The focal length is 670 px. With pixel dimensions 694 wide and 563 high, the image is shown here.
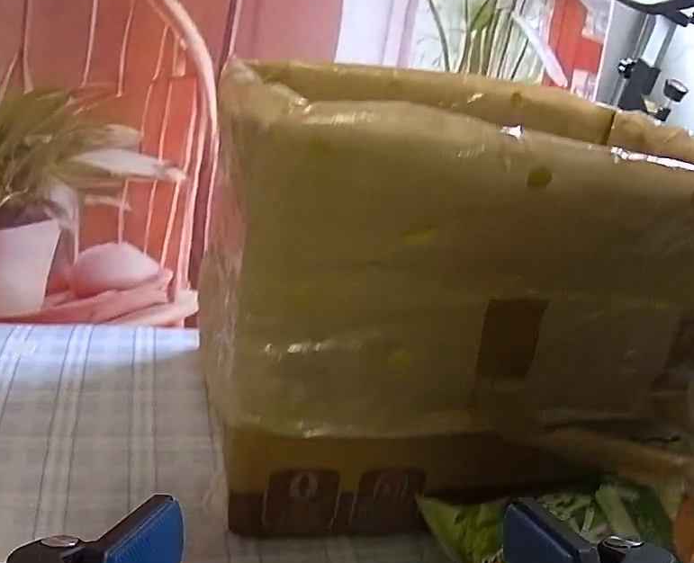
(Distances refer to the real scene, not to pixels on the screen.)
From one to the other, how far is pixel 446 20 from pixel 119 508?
1.843 ft

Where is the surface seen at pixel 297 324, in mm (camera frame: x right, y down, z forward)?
(-20, 17, 273)

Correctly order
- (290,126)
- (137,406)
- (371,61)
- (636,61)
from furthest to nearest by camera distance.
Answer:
(636,61), (371,61), (137,406), (290,126)

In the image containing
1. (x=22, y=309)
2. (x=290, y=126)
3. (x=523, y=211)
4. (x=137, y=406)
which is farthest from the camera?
(x=22, y=309)

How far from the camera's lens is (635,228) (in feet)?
0.912

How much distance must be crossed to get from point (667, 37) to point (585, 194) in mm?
1301

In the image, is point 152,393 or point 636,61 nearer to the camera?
point 152,393

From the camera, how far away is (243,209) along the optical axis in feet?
0.857

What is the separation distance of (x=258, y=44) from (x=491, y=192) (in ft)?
1.280

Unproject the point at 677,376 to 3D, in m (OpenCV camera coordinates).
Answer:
(0.177, 0.047, 0.327)

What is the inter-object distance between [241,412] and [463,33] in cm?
53.2

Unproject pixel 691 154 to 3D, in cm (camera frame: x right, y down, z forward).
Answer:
(22.1, -8.6, 38.8)

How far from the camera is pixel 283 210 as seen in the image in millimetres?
252

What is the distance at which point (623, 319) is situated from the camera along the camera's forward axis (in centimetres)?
30.2

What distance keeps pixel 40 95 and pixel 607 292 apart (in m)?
0.449

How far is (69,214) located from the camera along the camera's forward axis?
0.553 metres

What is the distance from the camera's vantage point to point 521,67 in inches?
28.74

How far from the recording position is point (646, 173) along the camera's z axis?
269 mm

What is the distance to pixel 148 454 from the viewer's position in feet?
1.242

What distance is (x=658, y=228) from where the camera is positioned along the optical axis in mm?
281

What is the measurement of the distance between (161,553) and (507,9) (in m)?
0.702

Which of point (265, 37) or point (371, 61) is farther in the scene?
point (371, 61)

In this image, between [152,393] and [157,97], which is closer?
[152,393]
